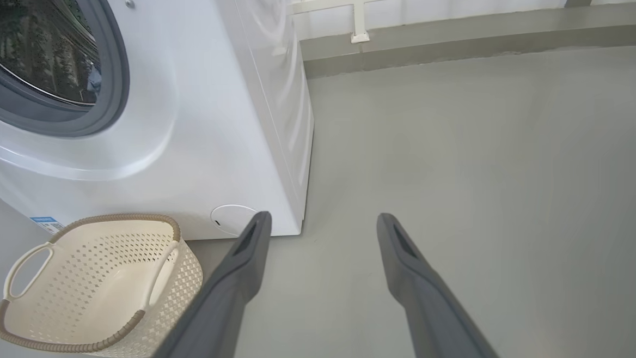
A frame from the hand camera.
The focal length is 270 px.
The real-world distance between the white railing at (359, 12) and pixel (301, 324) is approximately 91.9 cm.
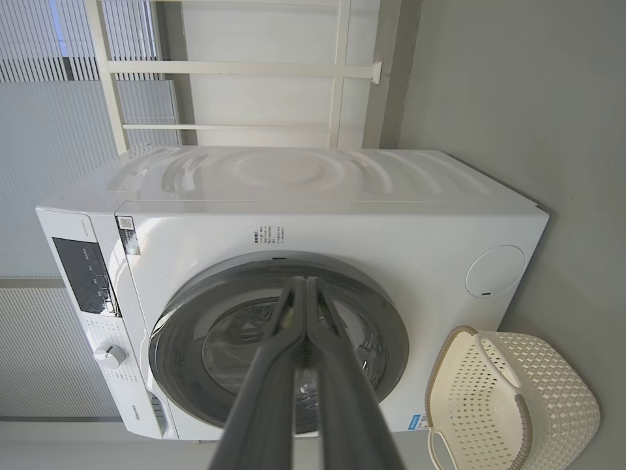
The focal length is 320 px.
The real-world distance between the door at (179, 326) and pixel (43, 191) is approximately 127.1 cm.
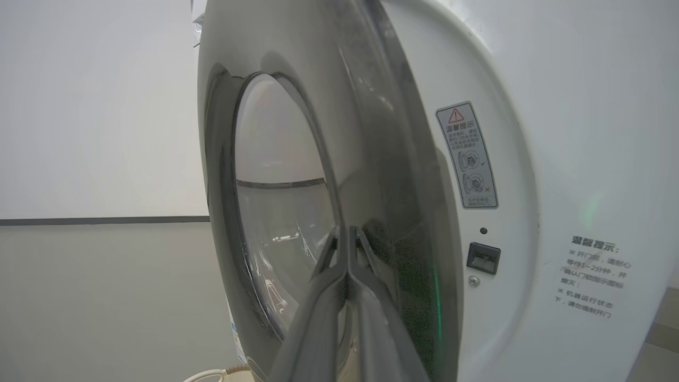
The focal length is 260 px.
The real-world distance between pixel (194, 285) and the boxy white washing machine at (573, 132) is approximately 99.7 cm.
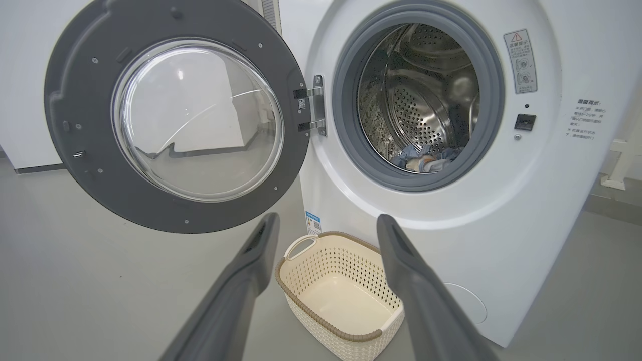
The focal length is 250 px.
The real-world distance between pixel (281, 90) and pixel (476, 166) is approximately 37.8 cm.
